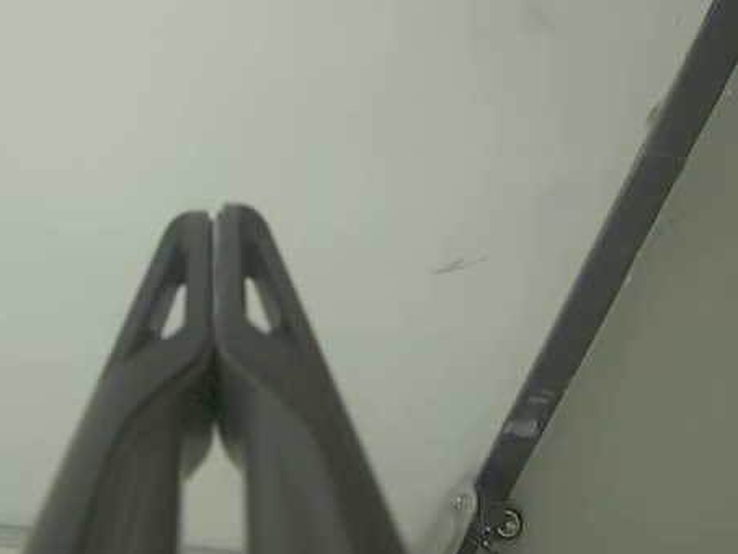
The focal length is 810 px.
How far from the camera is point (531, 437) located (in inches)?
42.05

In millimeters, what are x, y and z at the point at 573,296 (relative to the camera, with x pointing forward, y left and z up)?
(958, -216, -21)

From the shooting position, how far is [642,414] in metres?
0.899

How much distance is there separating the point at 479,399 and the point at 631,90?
1.303ft

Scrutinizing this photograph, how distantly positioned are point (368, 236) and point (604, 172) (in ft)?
0.784

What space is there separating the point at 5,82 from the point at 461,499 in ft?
2.485

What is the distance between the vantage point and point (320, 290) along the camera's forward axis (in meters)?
0.890

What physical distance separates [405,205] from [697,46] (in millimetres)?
293

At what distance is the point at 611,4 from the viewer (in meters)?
0.775

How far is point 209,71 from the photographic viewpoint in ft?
2.384

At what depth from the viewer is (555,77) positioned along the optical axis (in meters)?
0.805

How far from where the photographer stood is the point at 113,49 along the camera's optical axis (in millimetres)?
695

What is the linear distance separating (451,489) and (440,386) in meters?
0.187

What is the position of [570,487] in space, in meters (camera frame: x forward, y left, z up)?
(0.993, -0.221, -0.239)

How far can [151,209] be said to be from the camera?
77.8 cm

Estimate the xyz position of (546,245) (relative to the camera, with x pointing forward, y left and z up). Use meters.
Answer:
(0.916, -0.179, 0.033)

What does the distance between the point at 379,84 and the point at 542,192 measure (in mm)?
213

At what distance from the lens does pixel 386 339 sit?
3.121ft
